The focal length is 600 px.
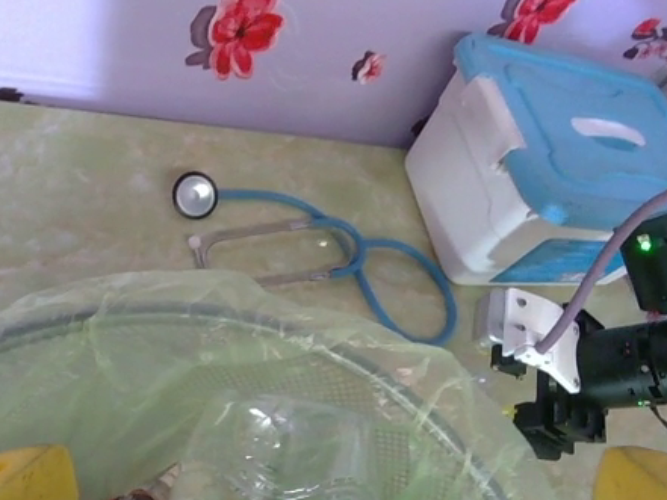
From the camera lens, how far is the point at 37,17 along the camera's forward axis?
0.511 metres

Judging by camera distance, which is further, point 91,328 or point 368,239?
point 368,239

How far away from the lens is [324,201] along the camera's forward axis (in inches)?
26.05

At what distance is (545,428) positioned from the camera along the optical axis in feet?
1.393

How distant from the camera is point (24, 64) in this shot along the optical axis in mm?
545

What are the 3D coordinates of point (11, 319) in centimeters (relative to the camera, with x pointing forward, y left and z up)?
(17.6, 9.7, -2.1)

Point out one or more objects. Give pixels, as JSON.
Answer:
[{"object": "crumpled clear bottle", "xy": [274, 497]}]

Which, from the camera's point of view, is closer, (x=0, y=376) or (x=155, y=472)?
(x=0, y=376)

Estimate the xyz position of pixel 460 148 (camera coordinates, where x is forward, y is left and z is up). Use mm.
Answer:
(635, -135, 108)

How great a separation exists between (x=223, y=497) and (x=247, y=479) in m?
0.010

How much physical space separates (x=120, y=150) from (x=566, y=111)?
1.513 feet

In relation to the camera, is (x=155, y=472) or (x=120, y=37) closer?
(x=155, y=472)

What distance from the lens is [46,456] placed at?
0.085 meters

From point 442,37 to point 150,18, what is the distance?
312mm

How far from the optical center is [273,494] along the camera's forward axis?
20.4 centimetres

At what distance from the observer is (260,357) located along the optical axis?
0.703ft

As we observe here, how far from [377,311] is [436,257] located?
0.123m

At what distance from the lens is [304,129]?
72.3 cm
